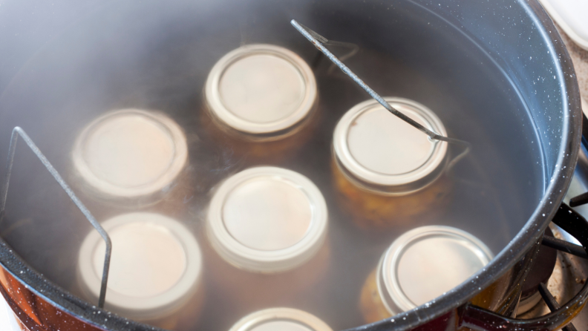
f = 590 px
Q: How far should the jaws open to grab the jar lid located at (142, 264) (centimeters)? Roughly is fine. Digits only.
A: 7
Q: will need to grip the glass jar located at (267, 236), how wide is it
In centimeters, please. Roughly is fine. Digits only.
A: 7
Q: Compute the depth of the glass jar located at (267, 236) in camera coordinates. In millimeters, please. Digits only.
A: 355
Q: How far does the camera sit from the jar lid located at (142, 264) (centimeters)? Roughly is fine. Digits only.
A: 34
